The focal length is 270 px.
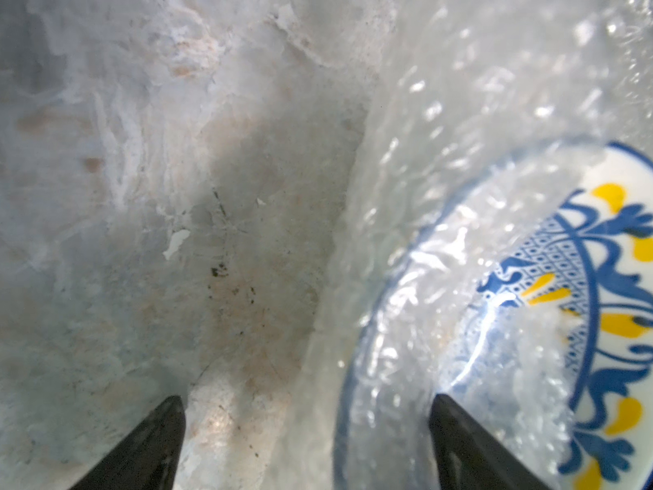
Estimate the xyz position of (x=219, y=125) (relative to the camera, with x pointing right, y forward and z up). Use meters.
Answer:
(-0.038, 0.094, 0.039)

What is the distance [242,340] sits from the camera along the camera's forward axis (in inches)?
4.13

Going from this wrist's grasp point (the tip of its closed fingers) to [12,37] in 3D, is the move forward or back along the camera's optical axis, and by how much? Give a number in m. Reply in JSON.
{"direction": "back", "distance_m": 0.021}

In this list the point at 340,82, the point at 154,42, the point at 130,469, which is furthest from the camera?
the point at 340,82

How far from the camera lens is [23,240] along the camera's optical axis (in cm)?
7.9

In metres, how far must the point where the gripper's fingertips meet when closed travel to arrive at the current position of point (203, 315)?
0.048

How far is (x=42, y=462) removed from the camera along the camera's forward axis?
8.7 centimetres

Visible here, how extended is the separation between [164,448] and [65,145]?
9.2 centimetres

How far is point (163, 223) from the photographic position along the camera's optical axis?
91 mm

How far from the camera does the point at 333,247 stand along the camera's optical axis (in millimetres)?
114

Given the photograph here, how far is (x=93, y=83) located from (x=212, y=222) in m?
0.053

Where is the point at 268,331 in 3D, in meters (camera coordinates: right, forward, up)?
(-0.023, 0.108, -0.032)

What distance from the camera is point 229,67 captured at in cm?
9.4

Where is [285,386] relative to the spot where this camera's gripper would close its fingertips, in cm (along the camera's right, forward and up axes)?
(-1.0, 1.9, -0.4)

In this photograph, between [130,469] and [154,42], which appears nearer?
[130,469]

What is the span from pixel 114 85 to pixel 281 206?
64 millimetres

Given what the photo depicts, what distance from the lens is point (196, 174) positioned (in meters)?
0.093

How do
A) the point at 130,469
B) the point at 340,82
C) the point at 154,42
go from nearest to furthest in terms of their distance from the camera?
the point at 130,469, the point at 154,42, the point at 340,82

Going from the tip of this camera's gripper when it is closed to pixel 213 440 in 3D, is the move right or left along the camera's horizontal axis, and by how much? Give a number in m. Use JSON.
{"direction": "left", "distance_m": 0.038}

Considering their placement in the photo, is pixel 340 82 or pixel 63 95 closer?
pixel 63 95

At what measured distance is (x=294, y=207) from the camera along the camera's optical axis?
0.107 m

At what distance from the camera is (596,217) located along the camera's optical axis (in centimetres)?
11.3

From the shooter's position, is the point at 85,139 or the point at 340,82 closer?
the point at 85,139

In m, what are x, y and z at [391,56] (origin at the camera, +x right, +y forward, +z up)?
(0.025, 0.112, 0.070)

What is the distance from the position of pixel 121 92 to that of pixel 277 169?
0.178 feet

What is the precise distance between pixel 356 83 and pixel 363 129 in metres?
0.016

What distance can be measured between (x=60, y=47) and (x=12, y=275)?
0.067 m
